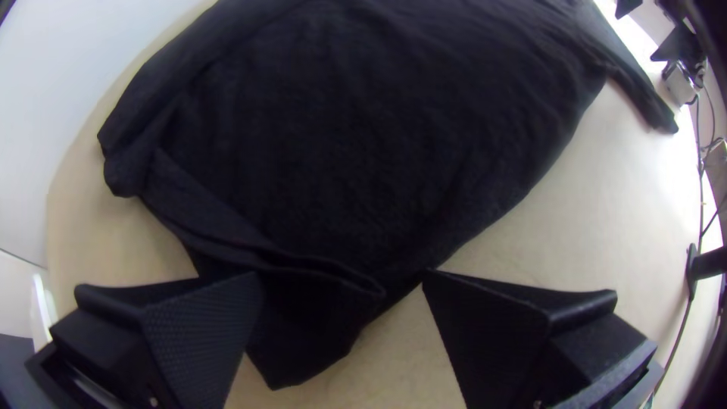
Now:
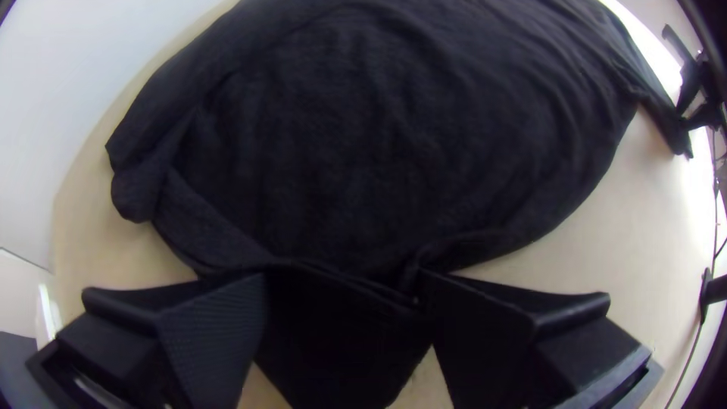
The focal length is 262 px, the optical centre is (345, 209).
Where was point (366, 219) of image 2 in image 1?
[325, 196]
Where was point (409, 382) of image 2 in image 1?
[365, 337]
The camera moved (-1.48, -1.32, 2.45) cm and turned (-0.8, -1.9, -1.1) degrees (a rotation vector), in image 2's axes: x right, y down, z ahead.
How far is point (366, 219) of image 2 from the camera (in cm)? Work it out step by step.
Match in image 1: (325, 196)
Lens distortion: small
With the camera's turn undone = (325, 196) rotated by (0.8, 1.9, 1.1) degrees = (334, 192)
Disparity in x = 334 − 366 = -32 px
Pixels from centre = 334 − 345 = -11 px
Depth = (focal length × move right − pixels from centre × move ahead) ÷ disparity = (262 × (-1.48) − (-11) × 2.45) ÷ (-32) = (-387.76 − (-26.95)) ÷ (-32) = -360.81 ÷ (-32) = 11.3 cm
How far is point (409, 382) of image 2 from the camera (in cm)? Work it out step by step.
Match in image 1: (365, 337)
Lens distortion: too large to triangulate
Depth by eye ≈ 9.1 cm
